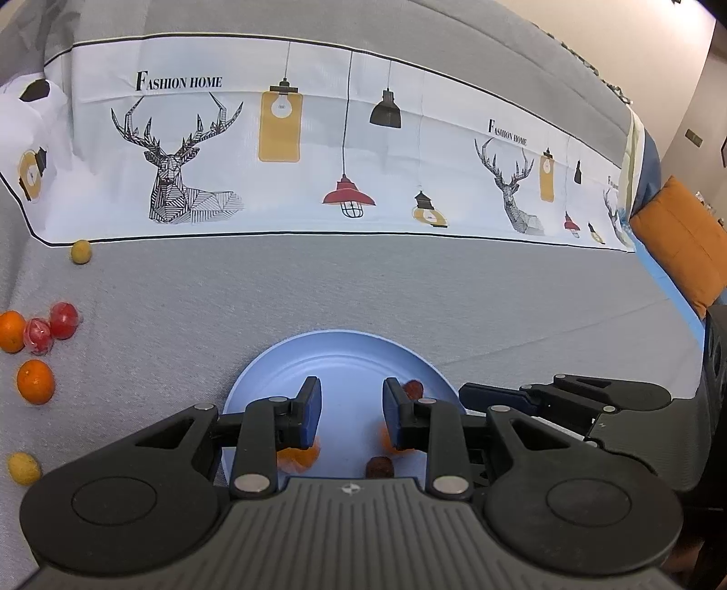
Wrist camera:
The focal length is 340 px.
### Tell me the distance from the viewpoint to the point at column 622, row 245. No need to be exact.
Roughly 85 cm.

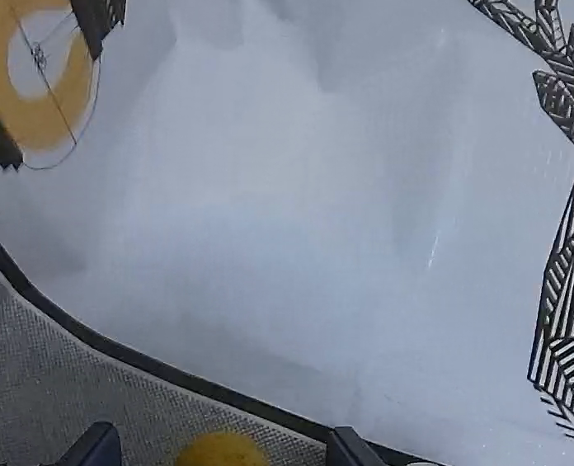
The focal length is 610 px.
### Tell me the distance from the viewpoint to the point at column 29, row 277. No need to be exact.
Roughly 17 cm.

